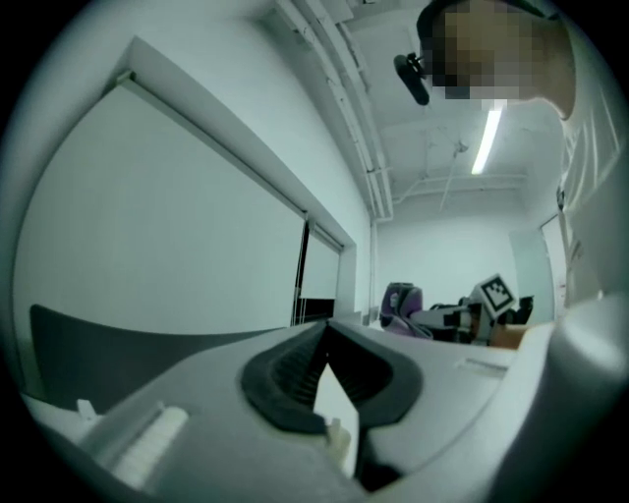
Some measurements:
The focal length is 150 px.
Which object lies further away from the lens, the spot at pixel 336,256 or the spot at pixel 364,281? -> spot at pixel 364,281
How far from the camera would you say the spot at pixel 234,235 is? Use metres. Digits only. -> 0.62
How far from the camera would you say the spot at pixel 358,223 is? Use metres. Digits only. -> 2.01
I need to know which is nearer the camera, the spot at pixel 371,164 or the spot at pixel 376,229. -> spot at pixel 371,164
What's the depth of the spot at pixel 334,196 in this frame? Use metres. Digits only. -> 1.30
